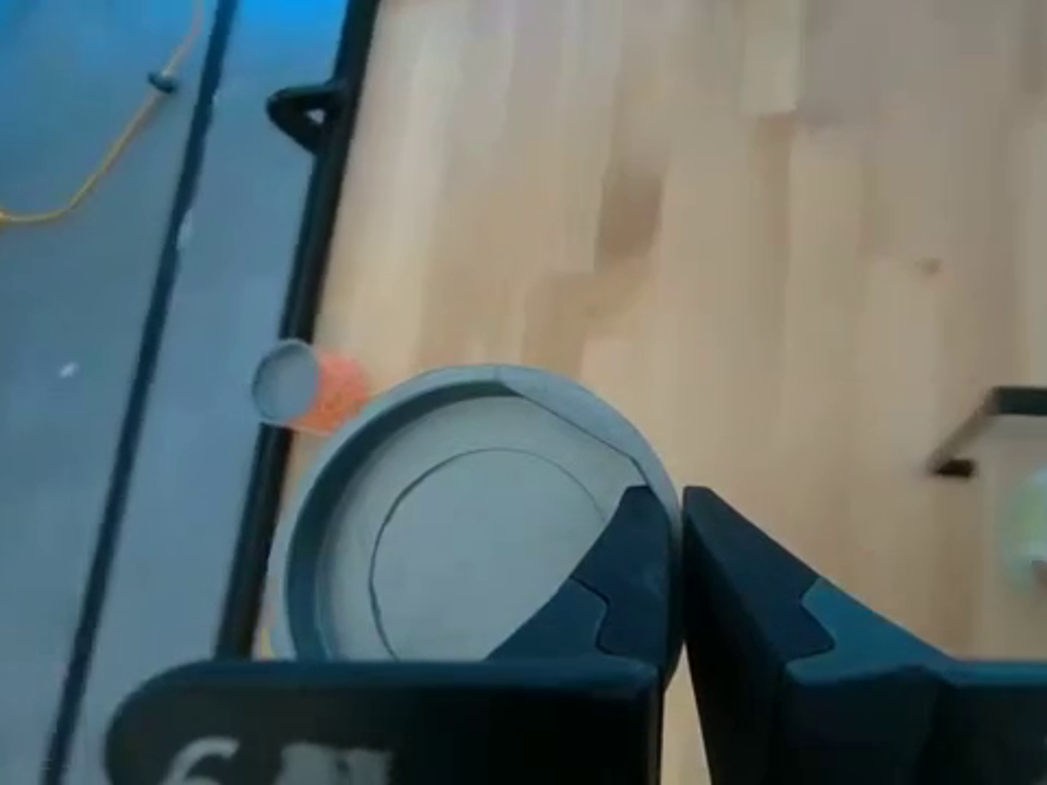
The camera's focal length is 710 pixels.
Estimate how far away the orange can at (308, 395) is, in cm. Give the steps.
True size ≈ 6.1 cm
Endpoints: (299, 431), (320, 351)
Size in pixels = √((320 - 299)² + (431 - 351)²) = 83 px
Depth = focal length · true size / size in pixels = 710 · 6.1 / 83 = 52.2 cm
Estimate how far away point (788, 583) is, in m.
0.07
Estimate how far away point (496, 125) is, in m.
0.59
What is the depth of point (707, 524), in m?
0.09
